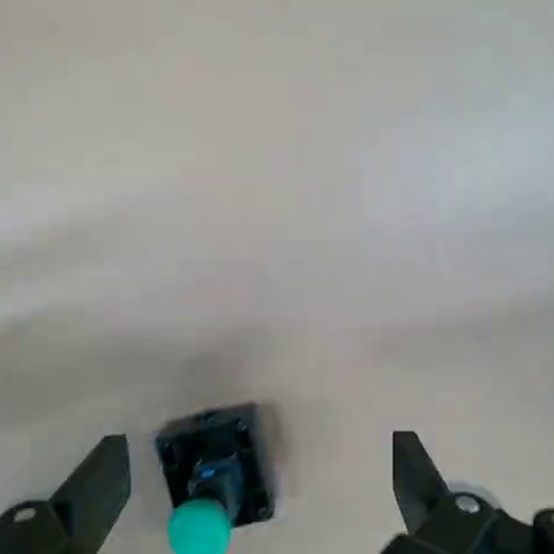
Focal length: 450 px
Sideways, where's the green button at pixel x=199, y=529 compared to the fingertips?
Left 48 mm
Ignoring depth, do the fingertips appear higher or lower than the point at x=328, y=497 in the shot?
Higher
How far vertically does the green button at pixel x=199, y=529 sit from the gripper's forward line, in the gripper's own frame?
Down 114 mm
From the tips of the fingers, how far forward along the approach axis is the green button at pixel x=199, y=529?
107 mm
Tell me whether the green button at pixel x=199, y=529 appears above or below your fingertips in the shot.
Below
